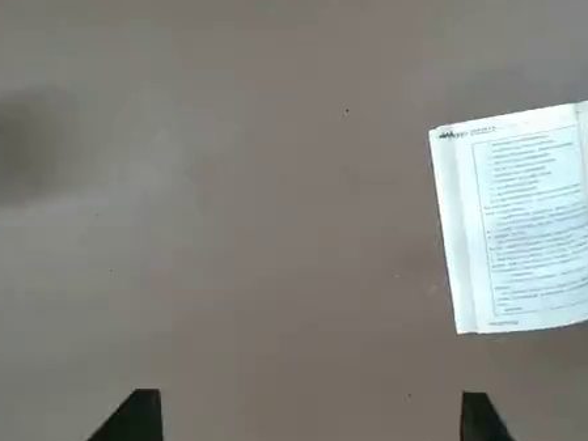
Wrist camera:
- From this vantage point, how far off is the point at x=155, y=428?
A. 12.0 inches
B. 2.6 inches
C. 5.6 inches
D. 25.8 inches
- C
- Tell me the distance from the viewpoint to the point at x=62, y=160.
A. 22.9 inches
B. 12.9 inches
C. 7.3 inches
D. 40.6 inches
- A
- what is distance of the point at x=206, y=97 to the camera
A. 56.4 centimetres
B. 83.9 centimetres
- A
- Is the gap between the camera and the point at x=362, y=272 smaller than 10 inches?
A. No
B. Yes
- A
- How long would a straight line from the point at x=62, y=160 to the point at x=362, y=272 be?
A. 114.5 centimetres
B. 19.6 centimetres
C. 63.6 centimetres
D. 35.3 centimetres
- D
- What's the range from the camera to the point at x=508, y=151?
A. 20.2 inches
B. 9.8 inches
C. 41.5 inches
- A
